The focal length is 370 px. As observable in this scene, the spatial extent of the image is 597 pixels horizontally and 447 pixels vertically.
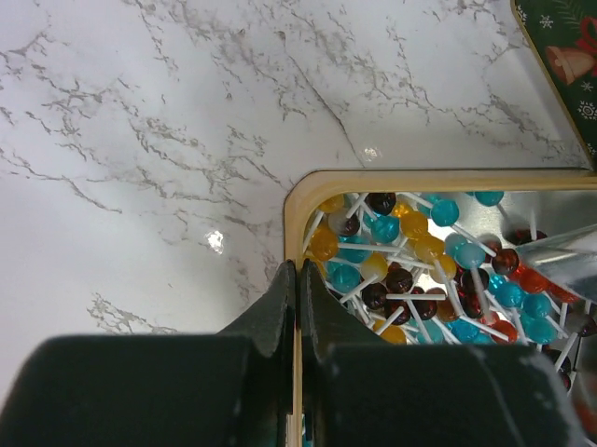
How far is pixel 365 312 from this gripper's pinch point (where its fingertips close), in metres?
0.06

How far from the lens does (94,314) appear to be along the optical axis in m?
0.19

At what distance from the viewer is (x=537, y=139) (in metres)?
0.19

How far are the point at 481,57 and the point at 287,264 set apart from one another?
5.62 inches

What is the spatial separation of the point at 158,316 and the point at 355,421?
0.18 metres

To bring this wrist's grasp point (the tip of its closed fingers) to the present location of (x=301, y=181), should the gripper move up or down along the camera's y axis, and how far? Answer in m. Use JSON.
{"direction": "up", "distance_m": 0.040}

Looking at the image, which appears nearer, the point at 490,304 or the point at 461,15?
the point at 461,15

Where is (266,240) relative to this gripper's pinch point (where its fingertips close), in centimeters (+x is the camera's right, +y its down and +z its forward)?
(-1.8, -1.0, 4.0)

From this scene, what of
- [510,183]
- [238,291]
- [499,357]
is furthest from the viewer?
[238,291]

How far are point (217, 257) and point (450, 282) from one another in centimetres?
12.2

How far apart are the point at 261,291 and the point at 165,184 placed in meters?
0.07

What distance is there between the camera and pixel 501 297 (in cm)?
19.9

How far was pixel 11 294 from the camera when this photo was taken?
17.9 cm

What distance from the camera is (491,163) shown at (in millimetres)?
194

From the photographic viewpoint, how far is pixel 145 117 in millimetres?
168

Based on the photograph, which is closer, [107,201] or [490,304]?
[107,201]

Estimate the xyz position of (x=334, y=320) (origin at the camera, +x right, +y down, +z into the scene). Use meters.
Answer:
(0.007, 0.023, 0.086)

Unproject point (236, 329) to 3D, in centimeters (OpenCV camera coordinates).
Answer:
(-1.5, 2.3, 8.2)

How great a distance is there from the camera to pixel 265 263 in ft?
0.63

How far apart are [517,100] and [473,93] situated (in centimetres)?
2.5

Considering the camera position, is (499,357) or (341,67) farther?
(341,67)

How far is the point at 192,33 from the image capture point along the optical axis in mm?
162

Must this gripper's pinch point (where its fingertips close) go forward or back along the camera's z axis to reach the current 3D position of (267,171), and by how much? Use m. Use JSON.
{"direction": "forward", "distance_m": 0.031}

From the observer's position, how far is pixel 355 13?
168mm

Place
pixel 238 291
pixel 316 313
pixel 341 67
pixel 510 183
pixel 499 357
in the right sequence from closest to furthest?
pixel 499 357 → pixel 316 313 → pixel 510 183 → pixel 341 67 → pixel 238 291

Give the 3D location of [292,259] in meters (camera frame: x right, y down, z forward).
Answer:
(-0.004, 0.013, 0.140)

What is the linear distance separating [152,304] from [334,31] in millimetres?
163
